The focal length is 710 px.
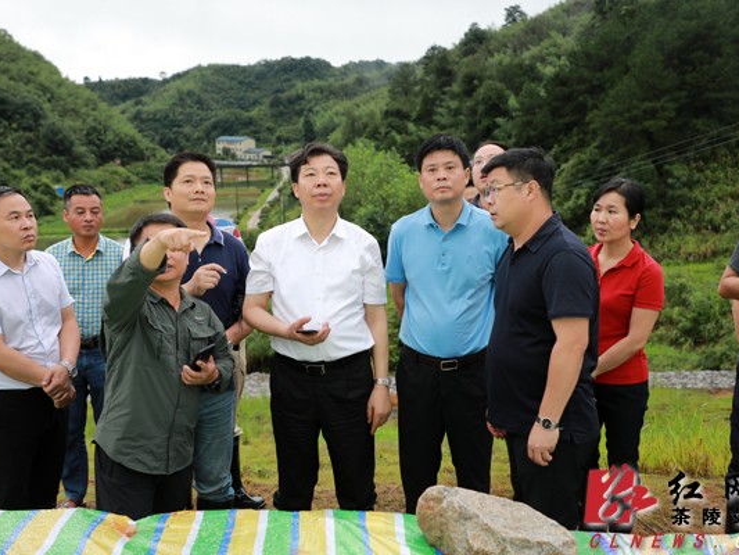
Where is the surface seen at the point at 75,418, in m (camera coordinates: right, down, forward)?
(-1.77, 0.85, 4.24)

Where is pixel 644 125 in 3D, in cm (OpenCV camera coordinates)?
(942, -521, 2449)

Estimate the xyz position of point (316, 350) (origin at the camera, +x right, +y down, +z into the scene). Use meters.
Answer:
(-0.25, 0.34, 3.36)

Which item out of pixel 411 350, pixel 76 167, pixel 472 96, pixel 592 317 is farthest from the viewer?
pixel 76 167

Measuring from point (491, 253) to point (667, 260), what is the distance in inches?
802

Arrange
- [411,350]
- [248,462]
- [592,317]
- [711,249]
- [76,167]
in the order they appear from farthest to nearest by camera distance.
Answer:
1. [76,167]
2. [711,249]
3. [248,462]
4. [411,350]
5. [592,317]

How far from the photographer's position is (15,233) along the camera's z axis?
10.7 feet

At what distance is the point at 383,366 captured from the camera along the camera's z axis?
347cm

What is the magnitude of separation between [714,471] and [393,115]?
42.3m

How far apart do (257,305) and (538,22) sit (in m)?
66.1

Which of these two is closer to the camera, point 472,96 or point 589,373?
point 589,373

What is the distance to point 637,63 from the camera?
24.7 meters

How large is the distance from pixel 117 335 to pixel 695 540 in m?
2.44

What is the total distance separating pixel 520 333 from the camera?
9.01ft

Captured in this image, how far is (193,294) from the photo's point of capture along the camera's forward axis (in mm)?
3345

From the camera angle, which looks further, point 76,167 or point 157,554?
point 76,167

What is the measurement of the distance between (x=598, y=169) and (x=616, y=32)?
22.9ft

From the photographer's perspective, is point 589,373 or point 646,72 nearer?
point 589,373

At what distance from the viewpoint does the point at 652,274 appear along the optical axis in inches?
135

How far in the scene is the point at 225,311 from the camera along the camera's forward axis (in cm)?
367

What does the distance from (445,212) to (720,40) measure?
1010 inches

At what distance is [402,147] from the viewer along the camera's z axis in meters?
41.8

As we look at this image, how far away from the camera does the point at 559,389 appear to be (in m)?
2.60
